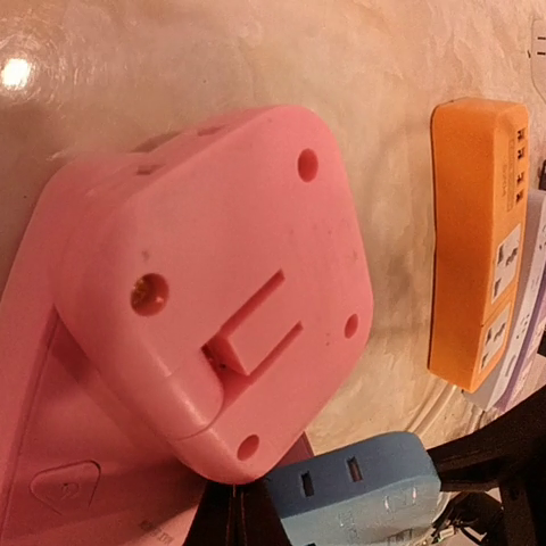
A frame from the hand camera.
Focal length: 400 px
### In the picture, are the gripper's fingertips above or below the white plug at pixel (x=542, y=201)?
In the picture, the gripper's fingertips are below the white plug at pixel (x=542, y=201).

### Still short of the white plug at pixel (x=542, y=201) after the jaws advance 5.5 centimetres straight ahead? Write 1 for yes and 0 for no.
1

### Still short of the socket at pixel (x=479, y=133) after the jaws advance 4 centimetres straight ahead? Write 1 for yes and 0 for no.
1

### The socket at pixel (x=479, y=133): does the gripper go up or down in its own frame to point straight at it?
To aim directly at the socket at pixel (x=479, y=133), the end effector must shift, in its own frame, up.

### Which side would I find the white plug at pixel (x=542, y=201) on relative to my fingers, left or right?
Right!

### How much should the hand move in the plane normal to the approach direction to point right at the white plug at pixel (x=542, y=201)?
It's 0.200 metres right and 0.040 metres up in the gripper's frame.

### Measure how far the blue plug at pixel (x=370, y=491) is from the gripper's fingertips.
That's about 0.035 metres.

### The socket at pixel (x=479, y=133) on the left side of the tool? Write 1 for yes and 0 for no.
0

